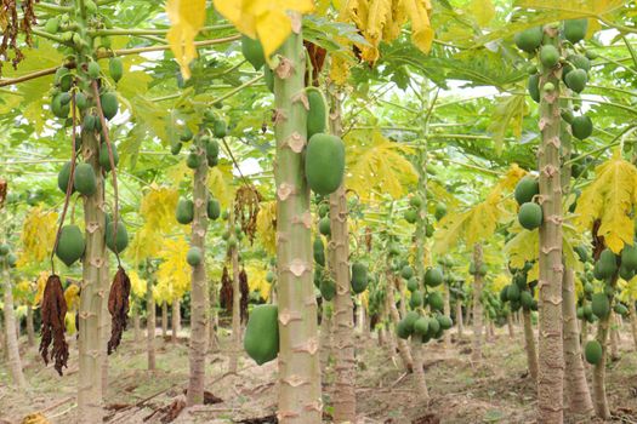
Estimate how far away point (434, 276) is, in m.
6.33
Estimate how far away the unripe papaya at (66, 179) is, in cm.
303.7
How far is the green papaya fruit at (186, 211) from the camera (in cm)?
603.5
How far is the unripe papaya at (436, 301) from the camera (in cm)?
646.9
